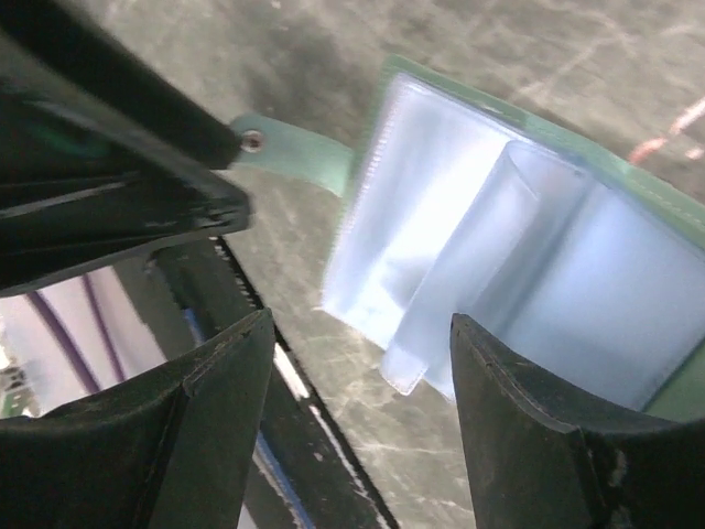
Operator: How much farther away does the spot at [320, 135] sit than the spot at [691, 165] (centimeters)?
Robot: 9 centimeters
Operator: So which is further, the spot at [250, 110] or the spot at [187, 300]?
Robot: the spot at [187, 300]
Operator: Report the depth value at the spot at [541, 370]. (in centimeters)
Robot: 9 centimeters
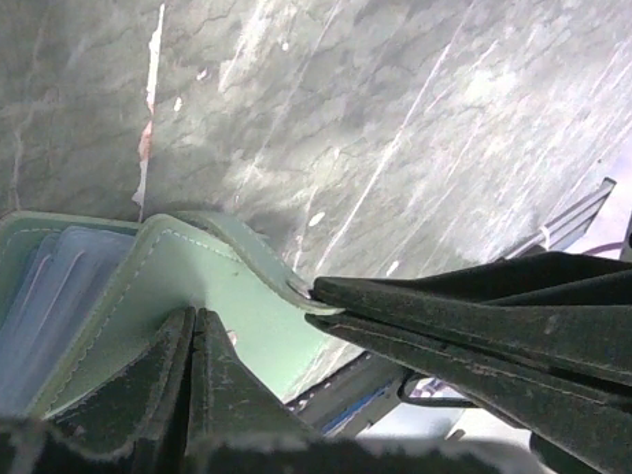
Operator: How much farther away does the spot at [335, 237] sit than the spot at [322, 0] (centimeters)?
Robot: 9 centimeters
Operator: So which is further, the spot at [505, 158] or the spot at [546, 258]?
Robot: the spot at [505, 158]
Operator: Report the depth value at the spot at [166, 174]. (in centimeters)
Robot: 15 centimeters
